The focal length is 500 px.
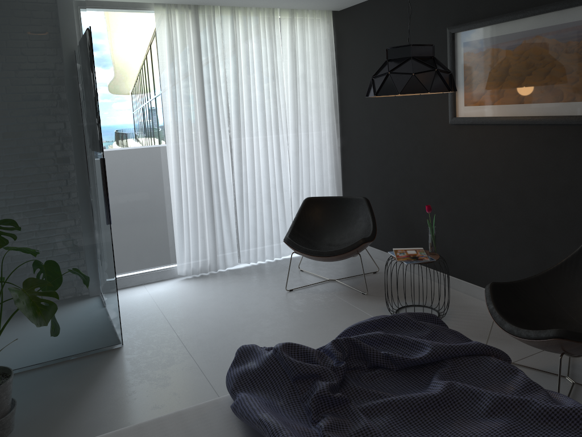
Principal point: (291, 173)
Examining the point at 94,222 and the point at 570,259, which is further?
the point at 94,222

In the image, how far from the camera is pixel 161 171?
15.3 feet

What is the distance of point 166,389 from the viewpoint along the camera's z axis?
2.82 m

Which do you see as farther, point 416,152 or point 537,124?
point 416,152

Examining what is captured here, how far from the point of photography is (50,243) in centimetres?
313

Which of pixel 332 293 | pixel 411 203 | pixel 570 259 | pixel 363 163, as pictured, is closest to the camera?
pixel 570 259

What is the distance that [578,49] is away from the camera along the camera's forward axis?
115 inches

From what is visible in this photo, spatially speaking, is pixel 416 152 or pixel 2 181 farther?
pixel 416 152

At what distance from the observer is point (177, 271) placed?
15.6 ft

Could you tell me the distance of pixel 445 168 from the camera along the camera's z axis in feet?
13.2

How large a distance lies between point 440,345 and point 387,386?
244 mm

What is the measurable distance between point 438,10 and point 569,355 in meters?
2.62

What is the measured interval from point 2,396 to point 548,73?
3513mm

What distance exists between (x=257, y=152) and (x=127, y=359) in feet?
7.65

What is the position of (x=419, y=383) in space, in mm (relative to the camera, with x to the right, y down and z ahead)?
(451, 737, 1767)

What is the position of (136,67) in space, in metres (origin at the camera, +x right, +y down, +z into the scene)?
(-1.37, -0.94, 4.47)

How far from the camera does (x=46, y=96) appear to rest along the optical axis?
304cm

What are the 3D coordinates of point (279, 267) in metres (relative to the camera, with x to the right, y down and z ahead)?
(-0.11, 0.91, 4.89)

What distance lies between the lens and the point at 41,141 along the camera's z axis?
3.05m

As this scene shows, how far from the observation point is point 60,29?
305cm

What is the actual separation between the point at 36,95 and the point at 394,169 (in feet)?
9.72

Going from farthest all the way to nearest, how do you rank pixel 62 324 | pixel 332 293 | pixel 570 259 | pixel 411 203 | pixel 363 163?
1. pixel 363 163
2. pixel 411 203
3. pixel 332 293
4. pixel 62 324
5. pixel 570 259

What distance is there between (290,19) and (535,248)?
306cm
